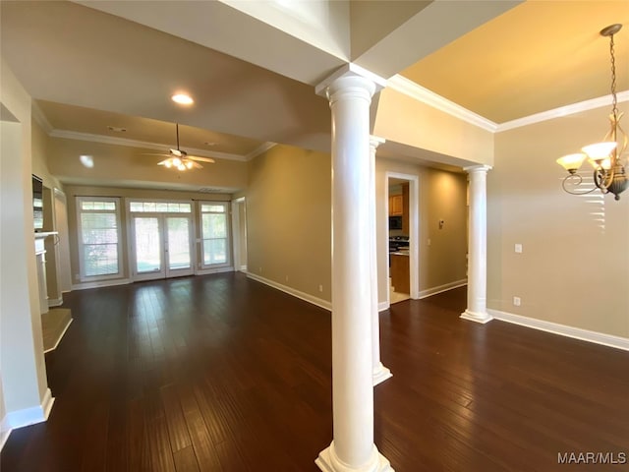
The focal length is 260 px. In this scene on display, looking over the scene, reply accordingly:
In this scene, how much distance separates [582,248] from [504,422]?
2559mm

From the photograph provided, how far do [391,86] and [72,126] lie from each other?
576cm

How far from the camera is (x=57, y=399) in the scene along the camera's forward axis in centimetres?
227

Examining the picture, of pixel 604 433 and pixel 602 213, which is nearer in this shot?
pixel 604 433

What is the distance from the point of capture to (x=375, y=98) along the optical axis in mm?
1939

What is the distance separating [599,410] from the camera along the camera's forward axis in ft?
6.74

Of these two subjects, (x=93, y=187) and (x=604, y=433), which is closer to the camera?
(x=604, y=433)

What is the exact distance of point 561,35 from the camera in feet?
6.31

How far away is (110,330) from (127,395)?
192 centimetres

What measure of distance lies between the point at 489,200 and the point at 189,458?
15.2 ft

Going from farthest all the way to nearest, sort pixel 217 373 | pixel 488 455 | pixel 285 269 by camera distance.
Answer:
pixel 285 269, pixel 217 373, pixel 488 455

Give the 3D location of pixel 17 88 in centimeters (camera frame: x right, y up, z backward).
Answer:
(-204, 101, -179)

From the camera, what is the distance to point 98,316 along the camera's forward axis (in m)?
4.42

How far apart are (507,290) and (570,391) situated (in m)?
1.77

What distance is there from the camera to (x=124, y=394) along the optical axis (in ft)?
7.72

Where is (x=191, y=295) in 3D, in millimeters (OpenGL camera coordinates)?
(-2680, -1292, -5664)

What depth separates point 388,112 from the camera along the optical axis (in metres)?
2.44

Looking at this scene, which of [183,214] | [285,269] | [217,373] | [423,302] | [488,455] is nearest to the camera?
[488,455]

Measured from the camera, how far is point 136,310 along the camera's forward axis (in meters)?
4.71

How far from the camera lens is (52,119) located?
4.46 metres

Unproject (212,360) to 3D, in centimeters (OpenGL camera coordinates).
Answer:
(-114, -140, -293)

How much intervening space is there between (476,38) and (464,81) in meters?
0.66

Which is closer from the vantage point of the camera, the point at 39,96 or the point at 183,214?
the point at 39,96
